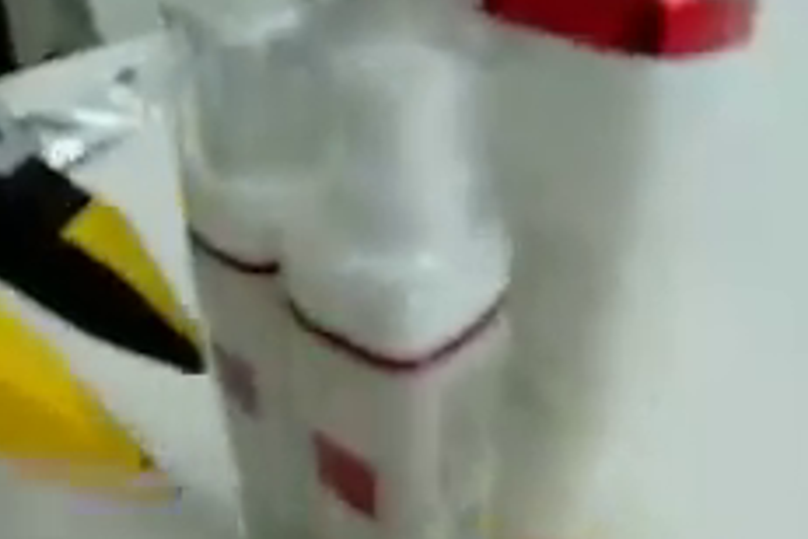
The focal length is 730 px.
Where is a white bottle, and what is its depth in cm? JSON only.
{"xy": [393, 253], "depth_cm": 9.7}
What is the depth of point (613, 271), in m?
0.11
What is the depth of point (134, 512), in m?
0.17
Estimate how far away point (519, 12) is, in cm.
10.4
